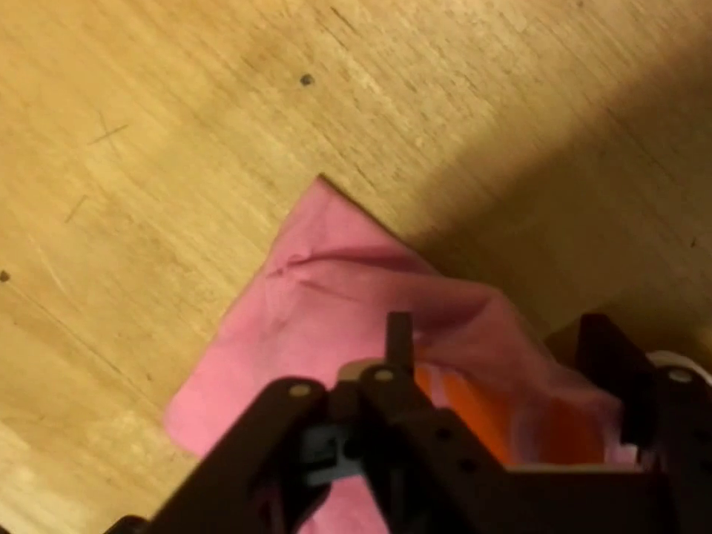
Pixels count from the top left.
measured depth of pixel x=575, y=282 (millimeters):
202
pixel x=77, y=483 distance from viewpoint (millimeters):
303
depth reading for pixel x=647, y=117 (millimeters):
176
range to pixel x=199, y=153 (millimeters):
217
